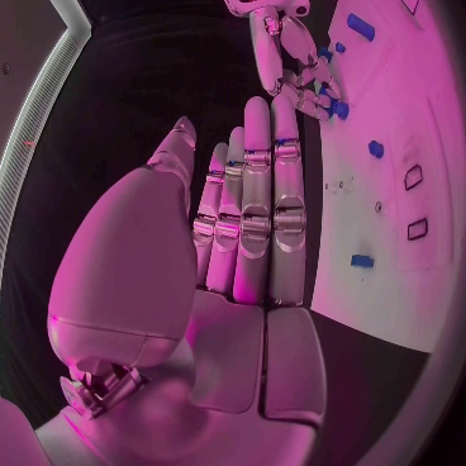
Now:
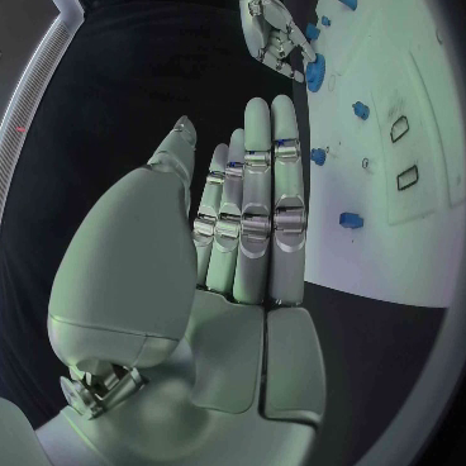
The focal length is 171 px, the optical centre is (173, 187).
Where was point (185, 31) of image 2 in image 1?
[193, 46]
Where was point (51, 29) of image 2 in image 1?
[58, 44]
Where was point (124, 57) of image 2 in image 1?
[132, 73]
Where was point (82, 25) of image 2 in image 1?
[90, 40]
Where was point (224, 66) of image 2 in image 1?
[233, 83]
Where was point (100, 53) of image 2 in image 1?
[108, 68]
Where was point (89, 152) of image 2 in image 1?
[97, 169]
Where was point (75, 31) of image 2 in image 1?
[82, 45]
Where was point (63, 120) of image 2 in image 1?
[72, 136]
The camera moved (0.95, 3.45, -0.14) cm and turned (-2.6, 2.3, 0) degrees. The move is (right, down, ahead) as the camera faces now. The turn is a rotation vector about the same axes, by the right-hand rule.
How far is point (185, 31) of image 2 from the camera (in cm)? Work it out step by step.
Match in image 1: (193, 46)
Lens distortion: too large to triangulate
Estimated depth ≈ 85.6 cm
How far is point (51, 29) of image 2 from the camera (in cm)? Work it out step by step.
Match in image 1: (58, 44)
Lens distortion: too large to triangulate
Estimated depth ≈ 109.0 cm
